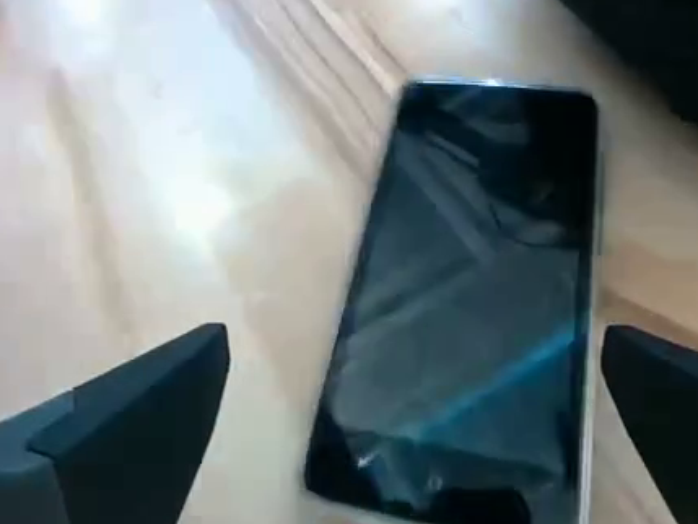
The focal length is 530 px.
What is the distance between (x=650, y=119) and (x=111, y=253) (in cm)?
20.2

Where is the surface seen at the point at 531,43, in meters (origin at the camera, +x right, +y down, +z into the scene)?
(0.075, -0.090, 0.212)

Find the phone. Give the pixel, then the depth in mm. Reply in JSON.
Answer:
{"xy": [466, 310], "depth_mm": 157}

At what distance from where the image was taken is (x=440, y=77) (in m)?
0.213

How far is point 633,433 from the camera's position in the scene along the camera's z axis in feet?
0.312

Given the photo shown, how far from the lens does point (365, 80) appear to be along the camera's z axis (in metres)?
0.219

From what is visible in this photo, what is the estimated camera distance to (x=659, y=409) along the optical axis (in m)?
0.087

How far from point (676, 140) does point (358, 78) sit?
0.123 metres

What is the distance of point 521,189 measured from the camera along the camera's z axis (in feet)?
0.561

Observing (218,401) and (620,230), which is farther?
(620,230)

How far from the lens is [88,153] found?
0.748ft

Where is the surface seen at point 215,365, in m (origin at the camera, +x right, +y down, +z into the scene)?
(-0.025, 0.020, 0.103)

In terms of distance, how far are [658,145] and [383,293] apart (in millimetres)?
111

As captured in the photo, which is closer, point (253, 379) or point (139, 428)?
point (139, 428)

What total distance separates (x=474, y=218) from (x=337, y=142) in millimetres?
66

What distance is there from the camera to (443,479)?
0.454 feet

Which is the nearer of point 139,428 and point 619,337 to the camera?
point 139,428

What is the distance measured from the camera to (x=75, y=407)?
0.234ft
